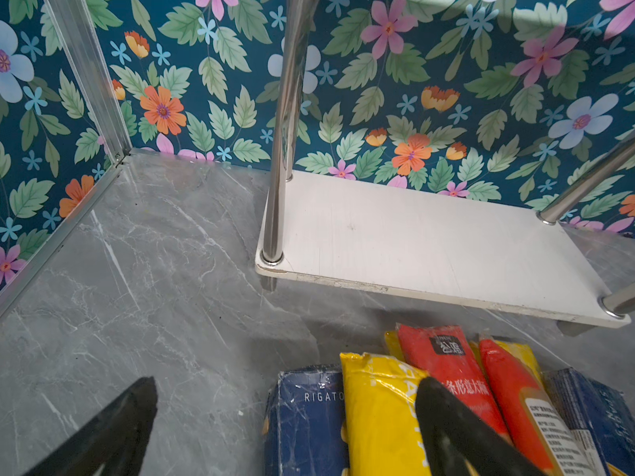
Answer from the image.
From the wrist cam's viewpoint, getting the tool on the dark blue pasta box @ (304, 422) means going down.
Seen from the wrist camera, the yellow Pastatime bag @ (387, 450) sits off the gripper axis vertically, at 144 millimetres down.
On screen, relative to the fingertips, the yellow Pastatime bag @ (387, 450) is lower.
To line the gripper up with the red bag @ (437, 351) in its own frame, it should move 159 millimetres right and 135 millimetres down.
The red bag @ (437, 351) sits 249 millimetres from the gripper's fingertips.
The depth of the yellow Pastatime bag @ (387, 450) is 209 millimetres.
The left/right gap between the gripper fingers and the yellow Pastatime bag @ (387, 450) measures 79 millimetres right.
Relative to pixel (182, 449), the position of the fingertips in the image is higher.
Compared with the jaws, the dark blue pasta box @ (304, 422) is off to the right.
